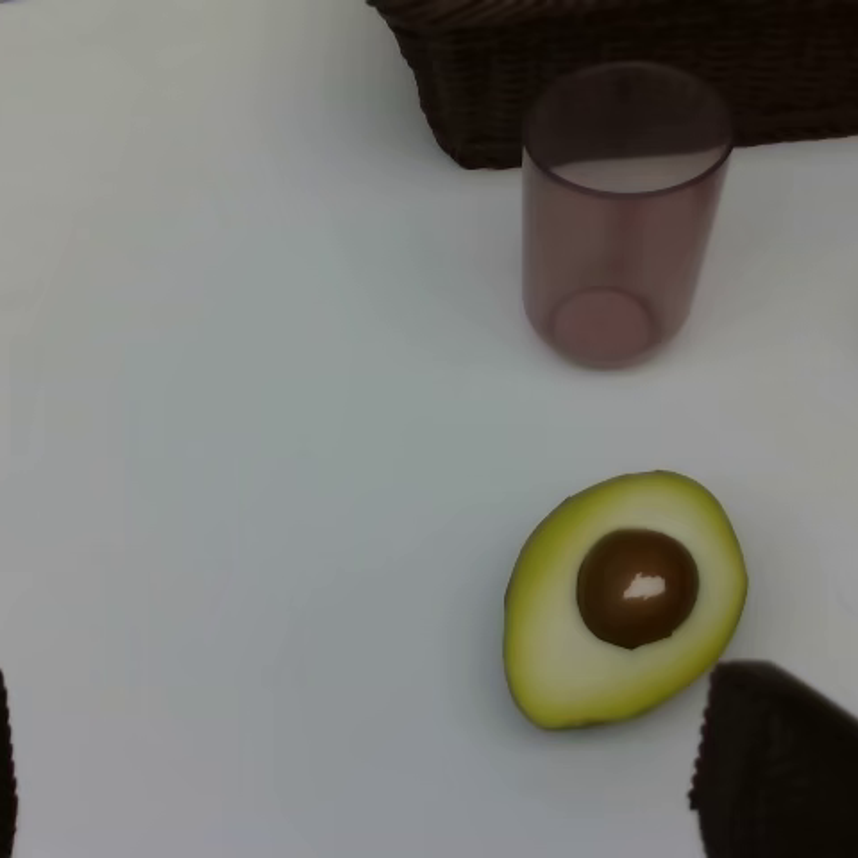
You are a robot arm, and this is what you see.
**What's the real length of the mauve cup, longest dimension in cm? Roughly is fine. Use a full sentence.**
At its longest, the mauve cup measures roughly 10 cm.

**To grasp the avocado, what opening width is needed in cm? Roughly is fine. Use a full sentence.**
To fit around the avocado, the fingers should spread 7 cm.

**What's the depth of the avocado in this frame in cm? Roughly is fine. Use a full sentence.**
In camera coordinates, the avocado has a depth of 29 cm.

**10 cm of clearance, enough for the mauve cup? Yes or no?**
yes

